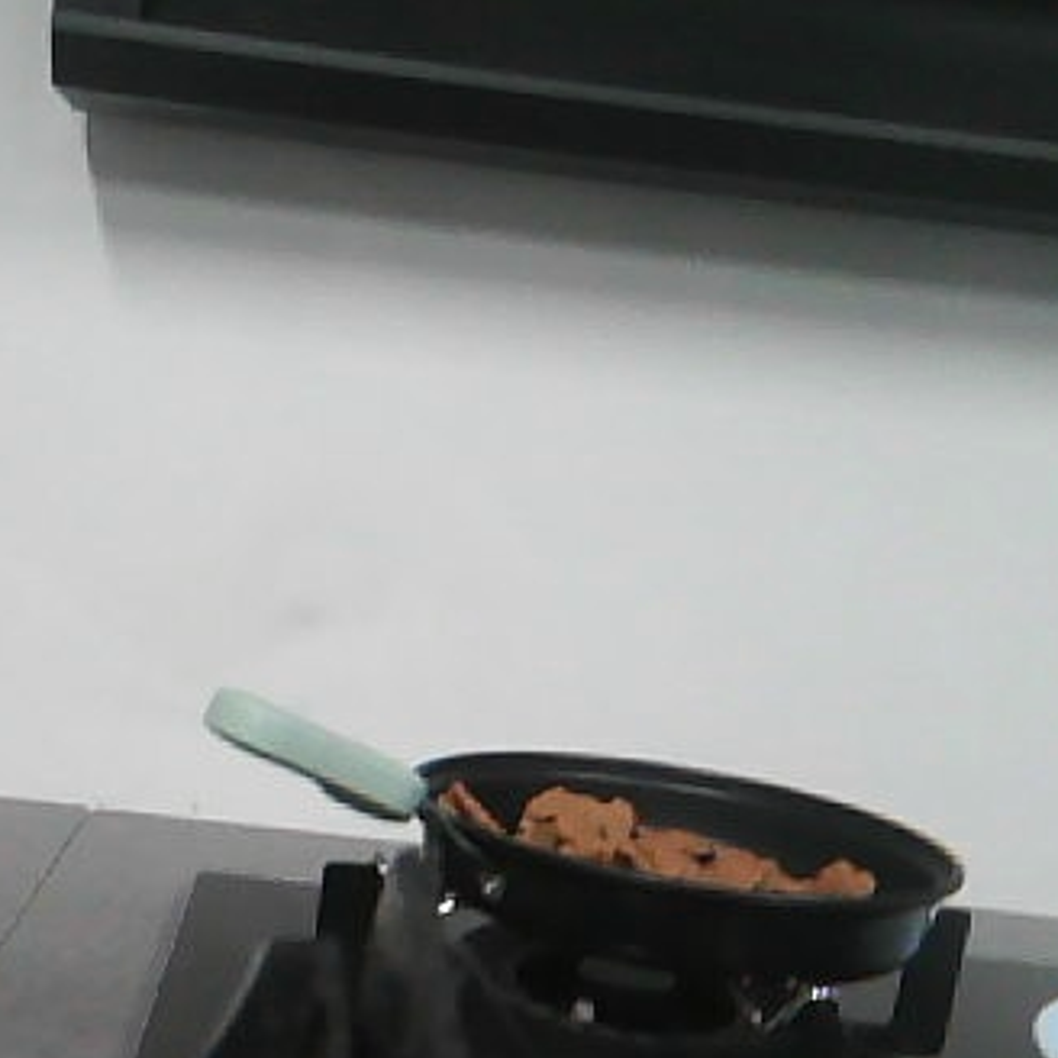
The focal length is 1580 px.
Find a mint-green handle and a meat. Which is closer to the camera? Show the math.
Mint-green handle: at (366, 778), depth ≈ 40.7 cm
Meat: at (582, 827), depth ≈ 50.7 cm
Comparison: 40.7 < 50.7
Closer: mint-green handle
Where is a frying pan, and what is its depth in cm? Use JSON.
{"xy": [711, 933], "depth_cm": 40.4}
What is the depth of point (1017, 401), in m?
0.73
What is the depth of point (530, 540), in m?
0.73
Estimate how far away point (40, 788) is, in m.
0.76
